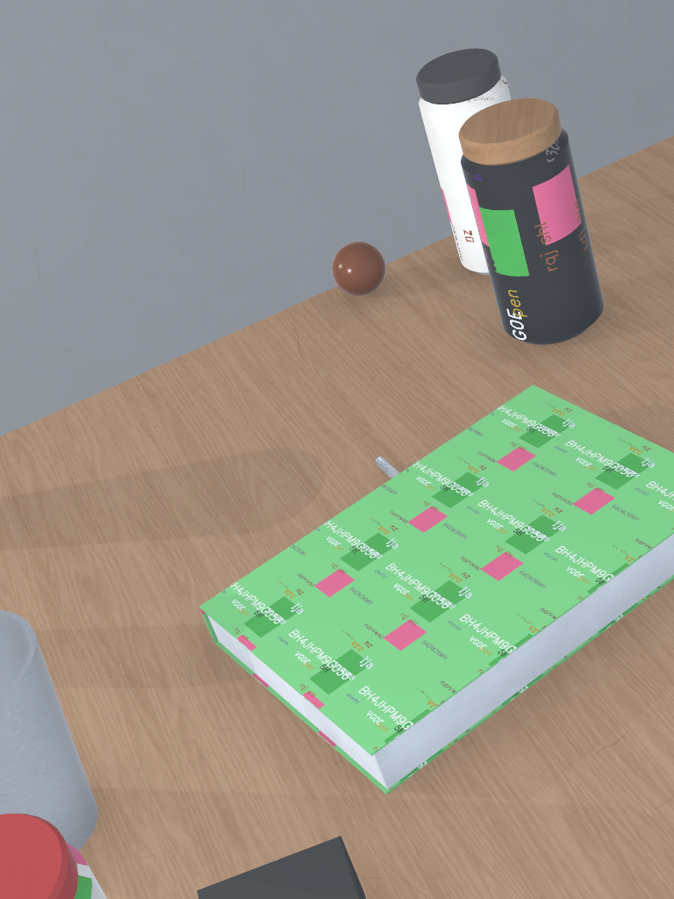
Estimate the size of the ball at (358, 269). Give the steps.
Real size ≈ 3.8 cm
Edges: (358, 241), (358, 295)
Apparent size = 295 - 241 = 54 px
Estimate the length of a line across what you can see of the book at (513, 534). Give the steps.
Real size ≈ 24.8 cm
Edges: (286, 705), (642, 438)
Apparent size = √((642 - 286)² + (705 - 438)²) = 445 px
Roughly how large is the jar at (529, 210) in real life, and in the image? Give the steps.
Real size ≈ 15.8 cm
Edges: (502, 101), (562, 341)
Apparent size = √((562 - 502)² + (341 - 101)²) = 247 px
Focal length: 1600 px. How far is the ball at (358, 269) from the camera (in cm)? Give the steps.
Depth = focal length × real size / apparent size = 1600 × 3.8 / 54 = 112.6 cm
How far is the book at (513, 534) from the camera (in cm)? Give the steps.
Depth = focal length × real size / apparent size = 1600 × 24.8 / 445 = 89.2 cm
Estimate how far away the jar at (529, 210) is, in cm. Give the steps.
Depth = focal length × real size / apparent size = 1600 × 15.8 / 247 = 102.3 cm
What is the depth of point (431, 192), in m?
1.507
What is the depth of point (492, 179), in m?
0.981
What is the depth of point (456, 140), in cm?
108.0
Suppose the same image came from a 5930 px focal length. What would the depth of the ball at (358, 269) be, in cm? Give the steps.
Depth = focal length × real size / apparent size = 5930 × 3.8 / 54 = 417.3 cm
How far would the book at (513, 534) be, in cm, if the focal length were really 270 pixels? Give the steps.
Depth = focal length × real size / apparent size = 270 × 24.8 / 445 = 15.0 cm
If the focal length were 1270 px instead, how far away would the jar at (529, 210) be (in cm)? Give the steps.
Depth = focal length × real size / apparent size = 1270 × 15.8 / 247 = 81.2 cm
